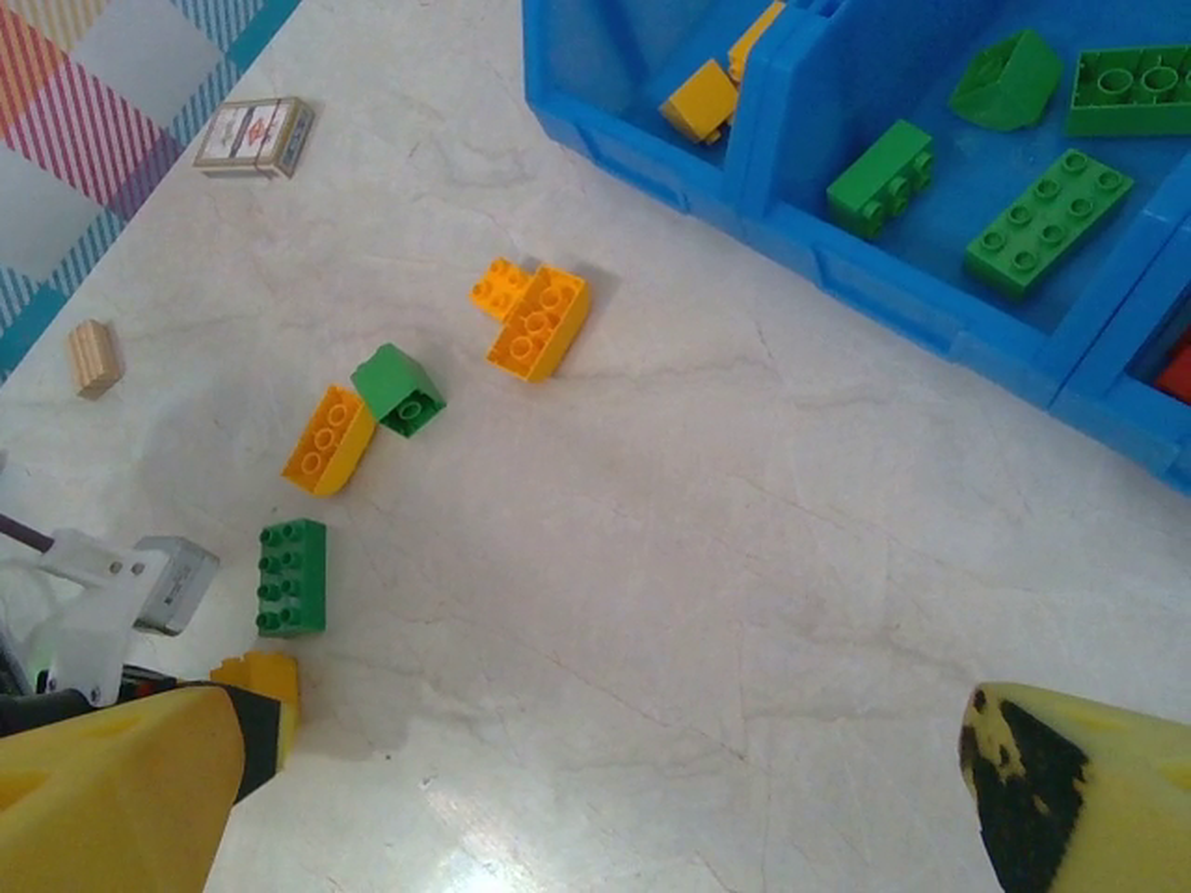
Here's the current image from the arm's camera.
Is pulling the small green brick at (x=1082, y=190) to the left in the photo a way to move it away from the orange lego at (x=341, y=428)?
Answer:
no
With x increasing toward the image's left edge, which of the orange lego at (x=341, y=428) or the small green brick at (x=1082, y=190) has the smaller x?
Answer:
the small green brick
